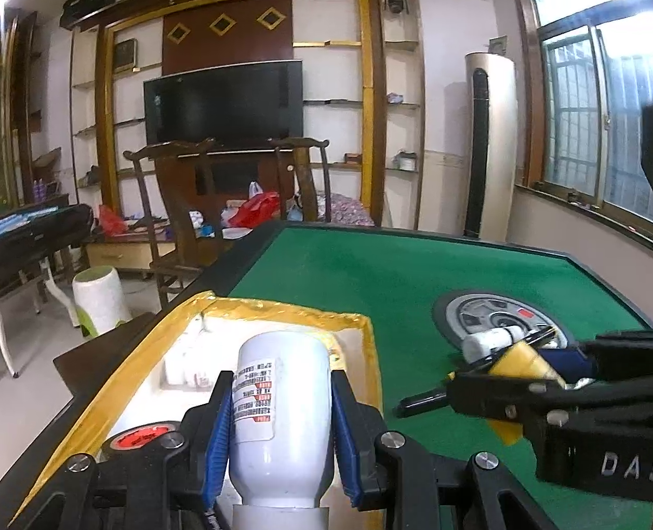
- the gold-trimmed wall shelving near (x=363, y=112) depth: 6.3 feet
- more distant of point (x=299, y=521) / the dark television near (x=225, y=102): the dark television near (x=225, y=102)
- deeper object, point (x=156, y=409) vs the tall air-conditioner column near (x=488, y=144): the tall air-conditioner column near (x=488, y=144)
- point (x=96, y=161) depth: 6.6 feet
